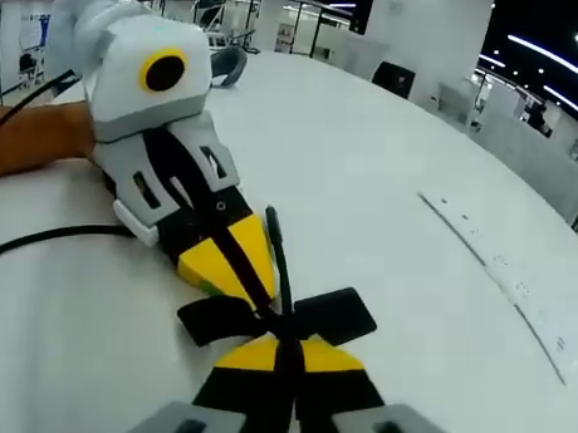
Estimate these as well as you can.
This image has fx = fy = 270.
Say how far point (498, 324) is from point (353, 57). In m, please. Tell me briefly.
Point (498, 324) and point (353, 57) are 1.55 m apart.
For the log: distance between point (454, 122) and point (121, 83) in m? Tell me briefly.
A string stretched from point (454, 122) to point (121, 83) would measure 2.56 m.
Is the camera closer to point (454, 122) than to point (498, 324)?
No
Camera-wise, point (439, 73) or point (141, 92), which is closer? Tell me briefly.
Between point (439, 73) and point (141, 92), the lens is nearest to point (141, 92).
